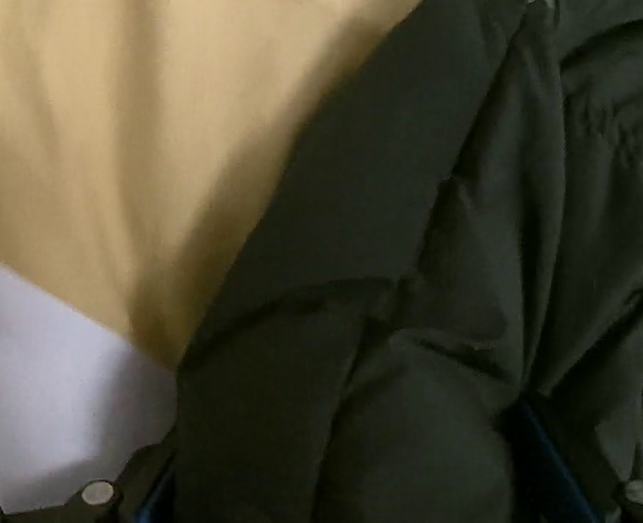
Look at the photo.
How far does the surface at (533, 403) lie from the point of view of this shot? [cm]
9.0
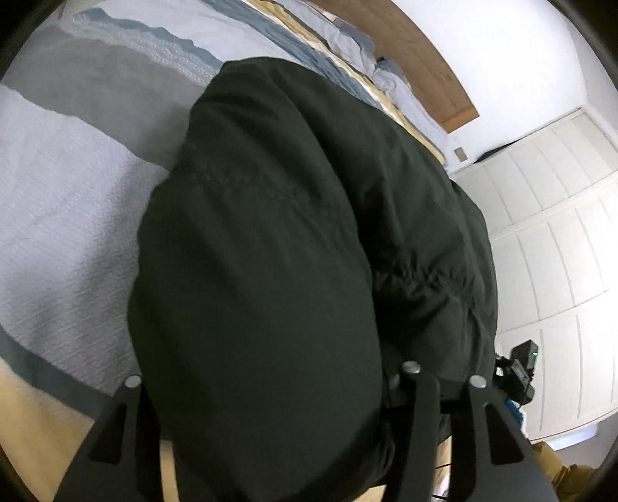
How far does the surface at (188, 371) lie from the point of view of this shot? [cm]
6.1
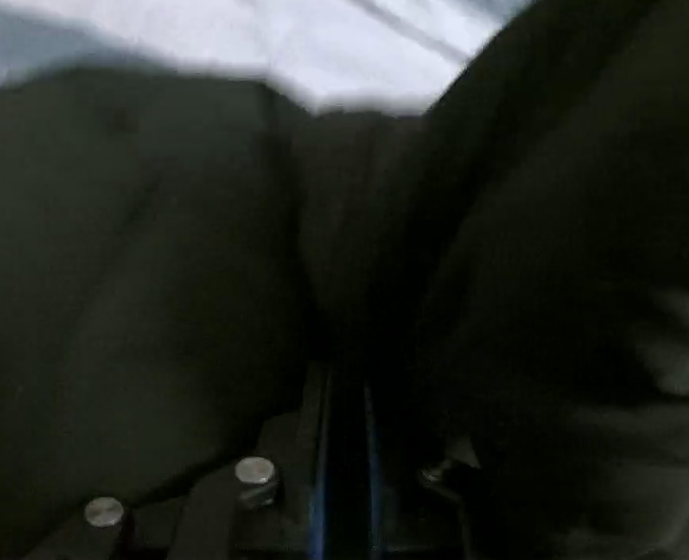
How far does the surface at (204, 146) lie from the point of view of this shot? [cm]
13.8
